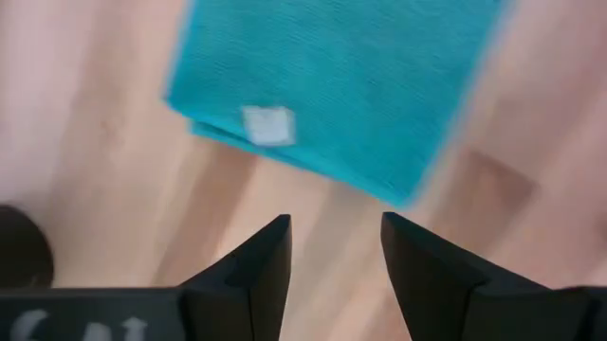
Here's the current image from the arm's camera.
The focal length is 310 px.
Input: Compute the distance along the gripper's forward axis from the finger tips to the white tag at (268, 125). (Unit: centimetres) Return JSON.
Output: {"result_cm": 6.8}
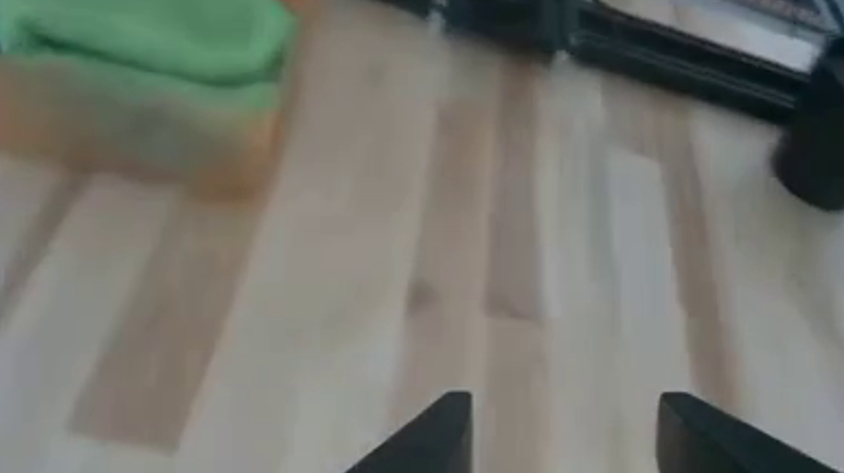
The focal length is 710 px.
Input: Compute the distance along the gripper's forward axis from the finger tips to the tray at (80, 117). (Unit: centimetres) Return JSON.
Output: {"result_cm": 26.7}
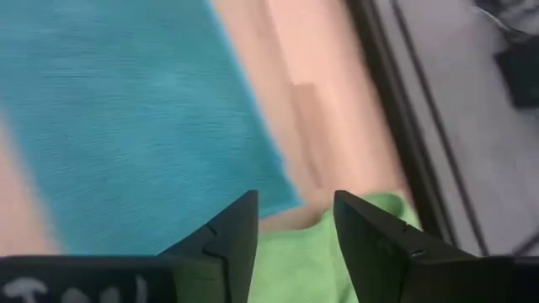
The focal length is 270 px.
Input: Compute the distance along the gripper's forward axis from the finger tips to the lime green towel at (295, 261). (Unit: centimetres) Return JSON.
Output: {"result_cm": 4.9}
